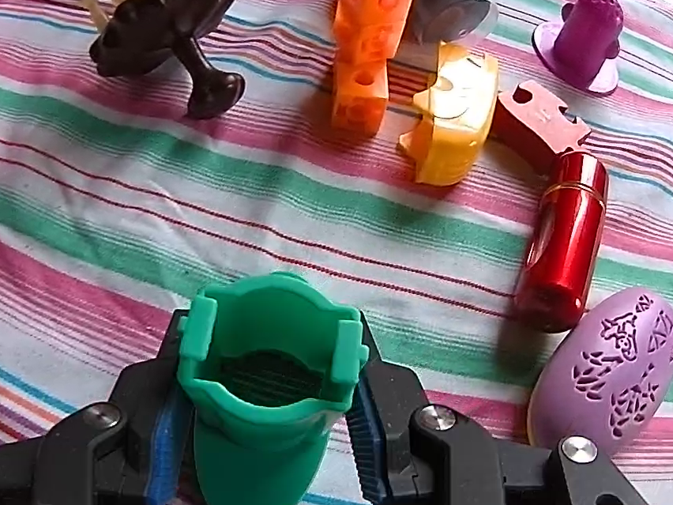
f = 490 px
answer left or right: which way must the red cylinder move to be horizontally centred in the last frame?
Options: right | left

left

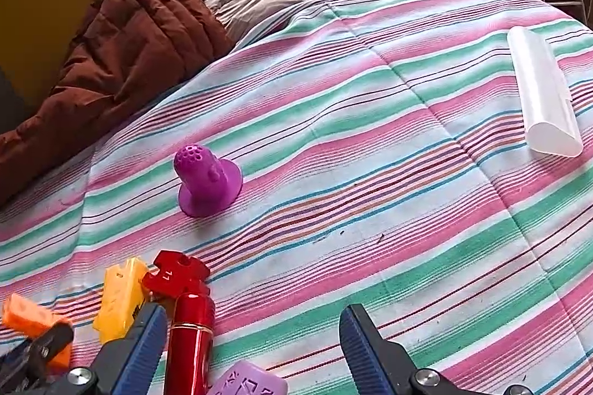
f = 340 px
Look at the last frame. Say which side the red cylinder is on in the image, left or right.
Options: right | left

left

